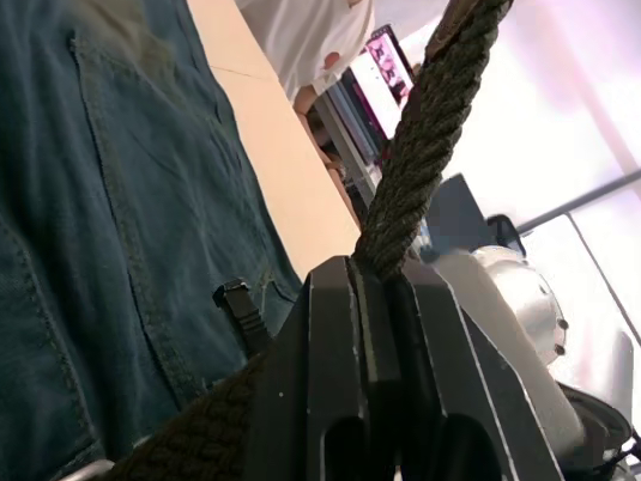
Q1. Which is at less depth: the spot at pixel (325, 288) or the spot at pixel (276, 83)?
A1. The spot at pixel (325, 288)

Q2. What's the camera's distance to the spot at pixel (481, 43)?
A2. 0.079 m

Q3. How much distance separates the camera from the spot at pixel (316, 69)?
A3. 1.137 m

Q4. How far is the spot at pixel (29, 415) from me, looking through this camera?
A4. 0.135 m

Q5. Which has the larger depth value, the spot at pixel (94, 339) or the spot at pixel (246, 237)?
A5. The spot at pixel (246, 237)

